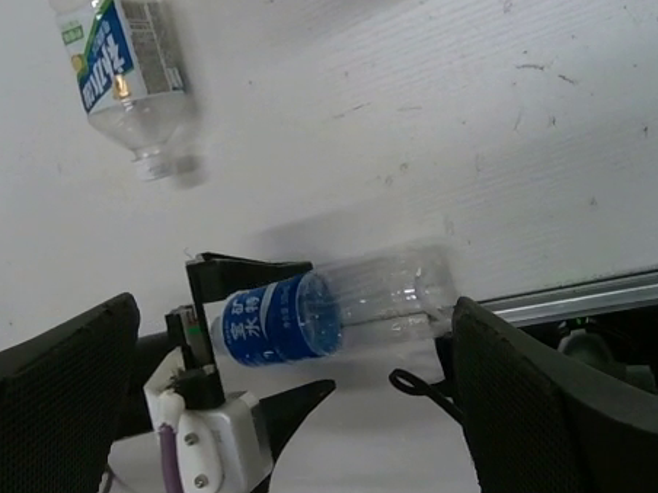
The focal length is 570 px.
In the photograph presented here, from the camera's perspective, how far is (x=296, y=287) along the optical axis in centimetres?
41.1

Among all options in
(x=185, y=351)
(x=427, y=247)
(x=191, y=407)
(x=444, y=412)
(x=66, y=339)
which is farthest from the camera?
(x=444, y=412)

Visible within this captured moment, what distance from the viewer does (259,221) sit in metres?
0.460

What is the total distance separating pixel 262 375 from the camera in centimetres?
50.5

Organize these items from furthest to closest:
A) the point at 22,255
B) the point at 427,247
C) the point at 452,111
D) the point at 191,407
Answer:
the point at 22,255, the point at 427,247, the point at 452,111, the point at 191,407

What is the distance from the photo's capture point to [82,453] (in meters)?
0.114

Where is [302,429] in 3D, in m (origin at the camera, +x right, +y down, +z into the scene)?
(-0.024, 0.163, 0.508)

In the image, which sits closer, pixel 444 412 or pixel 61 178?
pixel 444 412

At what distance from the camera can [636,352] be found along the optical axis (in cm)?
35.3

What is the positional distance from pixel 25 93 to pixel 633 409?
56.9 centimetres

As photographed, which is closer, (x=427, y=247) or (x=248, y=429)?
(x=248, y=429)

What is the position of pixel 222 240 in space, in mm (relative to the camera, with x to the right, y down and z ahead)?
(-90, -5, 480)

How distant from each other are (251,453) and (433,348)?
209mm

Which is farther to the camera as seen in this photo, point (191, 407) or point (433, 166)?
point (433, 166)

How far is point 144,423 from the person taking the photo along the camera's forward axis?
324mm

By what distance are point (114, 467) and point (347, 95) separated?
490 millimetres

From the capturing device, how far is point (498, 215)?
0.386 meters

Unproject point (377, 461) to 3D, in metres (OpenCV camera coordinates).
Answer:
(0.041, 0.183, 0.485)

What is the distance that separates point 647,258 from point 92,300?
0.485 meters

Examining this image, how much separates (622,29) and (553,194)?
4.03 inches

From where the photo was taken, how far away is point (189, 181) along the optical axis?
0.475 meters

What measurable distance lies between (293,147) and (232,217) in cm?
8.4

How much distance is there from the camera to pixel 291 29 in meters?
0.402
